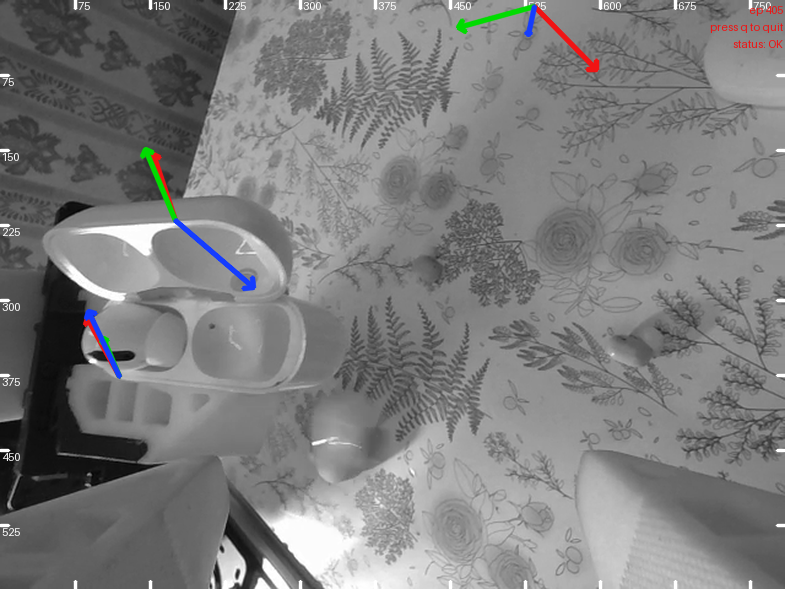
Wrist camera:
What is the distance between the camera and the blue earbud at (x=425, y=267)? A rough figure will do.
Roughly 34 centimetres.
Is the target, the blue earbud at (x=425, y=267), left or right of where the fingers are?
Right.
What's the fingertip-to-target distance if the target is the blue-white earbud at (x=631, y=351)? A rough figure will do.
Roughly 19 centimetres.
